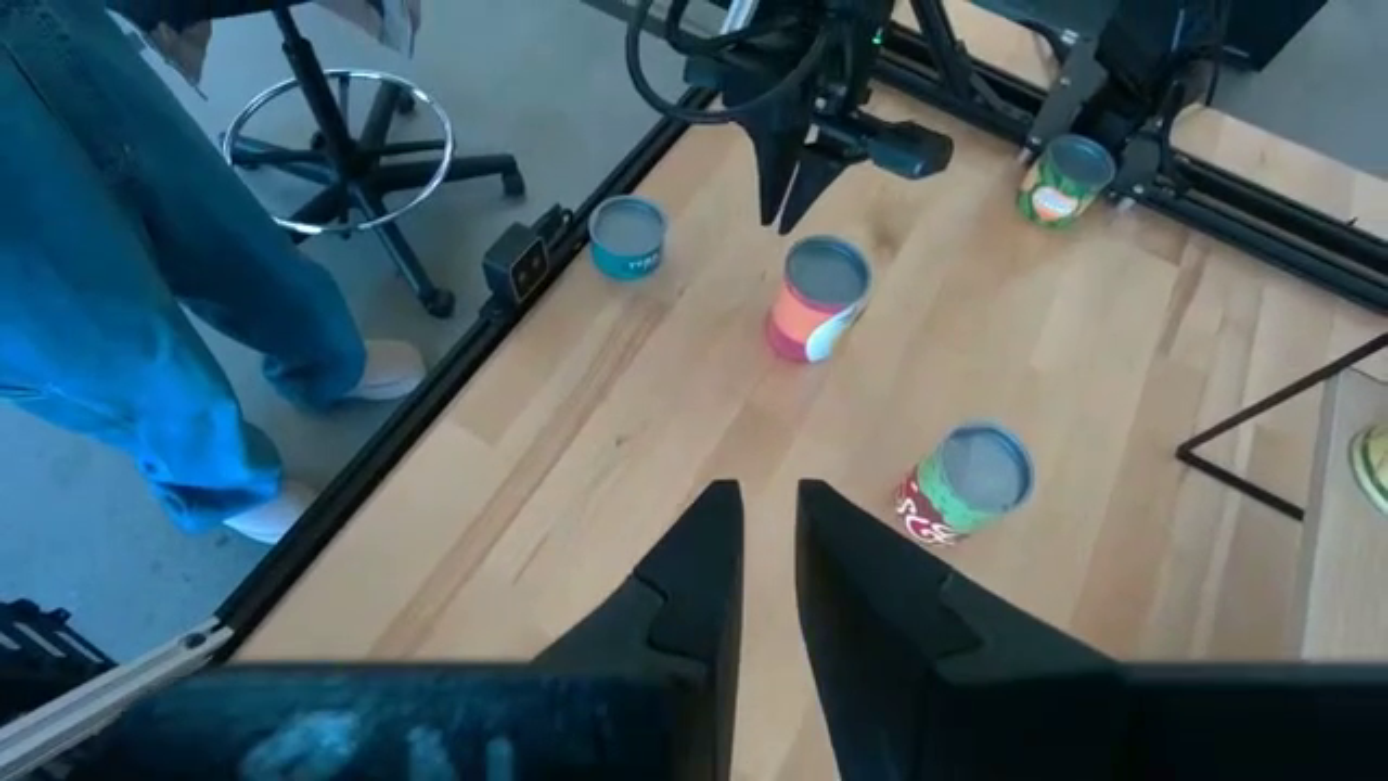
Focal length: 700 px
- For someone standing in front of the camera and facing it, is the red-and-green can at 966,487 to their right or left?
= left
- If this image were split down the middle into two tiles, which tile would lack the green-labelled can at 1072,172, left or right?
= left
